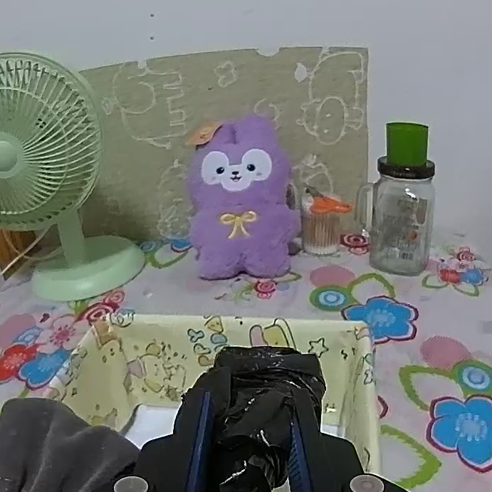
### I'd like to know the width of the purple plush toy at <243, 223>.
roughly 121 mm

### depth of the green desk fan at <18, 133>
It's 395 mm away.

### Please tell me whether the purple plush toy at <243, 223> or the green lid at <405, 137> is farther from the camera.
That's the purple plush toy.

